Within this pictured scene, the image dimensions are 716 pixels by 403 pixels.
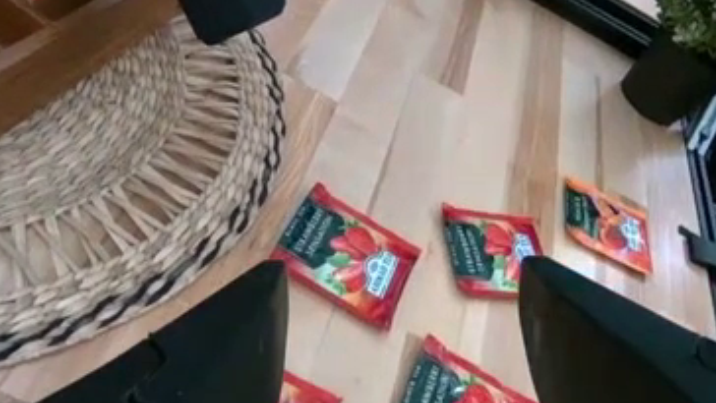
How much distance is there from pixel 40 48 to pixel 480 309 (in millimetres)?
278

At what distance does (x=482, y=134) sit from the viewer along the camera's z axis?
0.492 meters

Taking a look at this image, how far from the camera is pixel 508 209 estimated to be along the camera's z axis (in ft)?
1.481

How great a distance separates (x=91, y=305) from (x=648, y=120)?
1.749 feet

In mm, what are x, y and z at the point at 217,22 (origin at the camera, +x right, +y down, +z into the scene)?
(-63, -80, 282)

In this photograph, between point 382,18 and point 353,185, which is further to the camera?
point 382,18

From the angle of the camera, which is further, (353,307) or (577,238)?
(577,238)

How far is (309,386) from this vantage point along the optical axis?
0.310m

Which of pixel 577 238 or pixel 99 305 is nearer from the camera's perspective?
pixel 99 305

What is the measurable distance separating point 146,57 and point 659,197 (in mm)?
425

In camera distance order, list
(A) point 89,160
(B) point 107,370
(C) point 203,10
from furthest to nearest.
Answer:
(A) point 89,160, (C) point 203,10, (B) point 107,370

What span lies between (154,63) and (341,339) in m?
0.202

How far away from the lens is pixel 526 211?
1.504 ft

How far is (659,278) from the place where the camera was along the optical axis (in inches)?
18.81

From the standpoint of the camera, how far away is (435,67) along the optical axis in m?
0.518

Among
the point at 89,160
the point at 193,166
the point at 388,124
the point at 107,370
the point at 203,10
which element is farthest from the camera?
the point at 388,124

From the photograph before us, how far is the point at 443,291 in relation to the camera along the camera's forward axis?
1.254 feet

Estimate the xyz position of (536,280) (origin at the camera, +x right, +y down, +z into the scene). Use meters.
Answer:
(0.027, 0.012, 0.098)

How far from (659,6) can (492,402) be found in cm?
39.4

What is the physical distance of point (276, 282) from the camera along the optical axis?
3.82 inches

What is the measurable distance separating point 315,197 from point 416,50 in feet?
0.659

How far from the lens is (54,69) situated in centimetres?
32.0

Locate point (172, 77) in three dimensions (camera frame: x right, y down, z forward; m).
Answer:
(-0.114, -0.076, 0.388)
